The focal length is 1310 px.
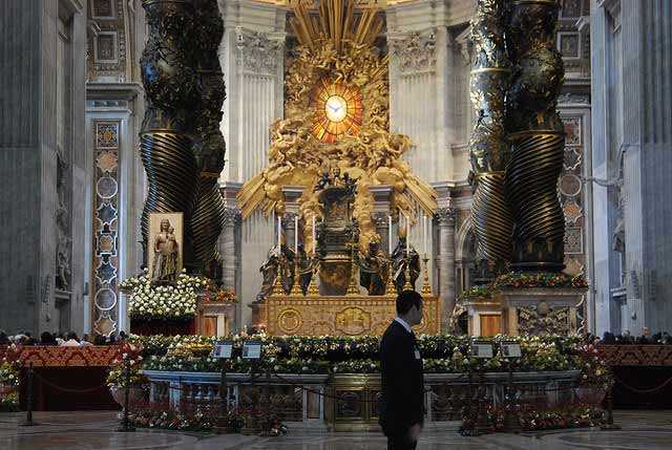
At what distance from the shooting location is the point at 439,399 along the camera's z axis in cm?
1389

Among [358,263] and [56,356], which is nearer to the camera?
[56,356]

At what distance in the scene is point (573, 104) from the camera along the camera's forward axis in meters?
33.9

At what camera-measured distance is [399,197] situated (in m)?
39.8

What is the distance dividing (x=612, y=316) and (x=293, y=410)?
16.7 m

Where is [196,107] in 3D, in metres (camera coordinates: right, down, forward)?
(-1.73, -1.46, 16.30)

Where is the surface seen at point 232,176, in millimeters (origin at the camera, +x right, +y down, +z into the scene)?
(-3132, -1462, 39719)

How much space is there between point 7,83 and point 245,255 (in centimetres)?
1560

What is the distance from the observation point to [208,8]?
653 inches

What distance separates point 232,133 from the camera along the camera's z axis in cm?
4012

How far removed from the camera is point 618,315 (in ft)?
95.1

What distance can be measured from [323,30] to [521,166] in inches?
1075

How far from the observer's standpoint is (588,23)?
108ft

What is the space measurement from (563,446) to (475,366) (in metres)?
2.19

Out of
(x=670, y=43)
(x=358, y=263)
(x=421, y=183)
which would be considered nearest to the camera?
(x=670, y=43)

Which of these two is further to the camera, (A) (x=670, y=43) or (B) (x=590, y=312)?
(B) (x=590, y=312)

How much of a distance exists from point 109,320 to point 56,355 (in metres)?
15.9

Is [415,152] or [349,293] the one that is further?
[415,152]

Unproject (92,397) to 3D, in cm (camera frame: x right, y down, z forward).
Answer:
(-366, 259, 1975)

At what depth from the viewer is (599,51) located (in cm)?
3006

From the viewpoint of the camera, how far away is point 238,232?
39562 millimetres

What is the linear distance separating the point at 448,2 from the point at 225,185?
8888 millimetres

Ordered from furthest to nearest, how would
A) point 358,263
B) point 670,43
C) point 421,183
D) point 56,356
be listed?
point 421,183, point 358,263, point 670,43, point 56,356
